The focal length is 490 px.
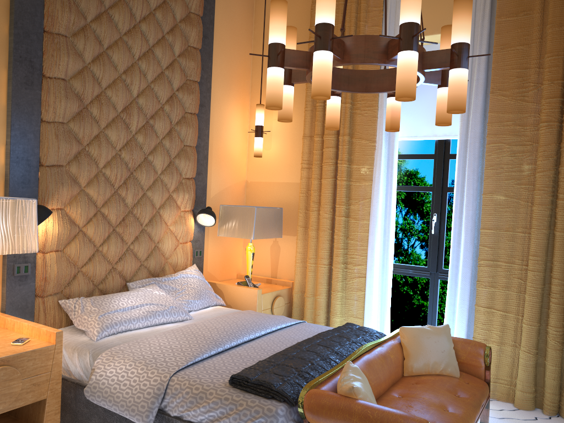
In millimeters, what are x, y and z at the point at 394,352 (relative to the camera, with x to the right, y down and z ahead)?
(725, 840, 3144)

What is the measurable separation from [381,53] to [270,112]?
2949 mm

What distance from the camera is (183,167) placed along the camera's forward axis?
4.34 metres

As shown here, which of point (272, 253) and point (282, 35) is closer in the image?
point (282, 35)

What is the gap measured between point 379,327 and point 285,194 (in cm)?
163

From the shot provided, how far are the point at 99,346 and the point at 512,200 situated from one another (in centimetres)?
316

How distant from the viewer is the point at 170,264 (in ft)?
14.2

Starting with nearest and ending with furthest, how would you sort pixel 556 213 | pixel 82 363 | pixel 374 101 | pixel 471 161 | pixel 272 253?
pixel 82 363, pixel 556 213, pixel 471 161, pixel 374 101, pixel 272 253

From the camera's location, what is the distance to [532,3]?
3.71 metres

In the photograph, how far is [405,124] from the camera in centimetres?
460

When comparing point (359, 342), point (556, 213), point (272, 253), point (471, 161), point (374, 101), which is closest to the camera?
point (359, 342)

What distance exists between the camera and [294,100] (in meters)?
4.98

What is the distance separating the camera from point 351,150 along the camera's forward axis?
14.8 ft

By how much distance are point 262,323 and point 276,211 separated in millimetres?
1437

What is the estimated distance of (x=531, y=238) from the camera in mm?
3690

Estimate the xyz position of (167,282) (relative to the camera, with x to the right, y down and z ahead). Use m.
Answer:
(-0.95, 0.50, 4.07)

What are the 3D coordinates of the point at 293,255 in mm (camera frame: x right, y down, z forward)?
(116, 343, 4999)

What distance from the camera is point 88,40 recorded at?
3.44 meters

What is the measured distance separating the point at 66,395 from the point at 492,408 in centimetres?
300

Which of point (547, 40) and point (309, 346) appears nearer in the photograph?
point (309, 346)

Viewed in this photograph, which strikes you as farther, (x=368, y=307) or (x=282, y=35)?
(x=368, y=307)

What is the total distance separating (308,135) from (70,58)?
2.19 m

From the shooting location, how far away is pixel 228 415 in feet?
7.72
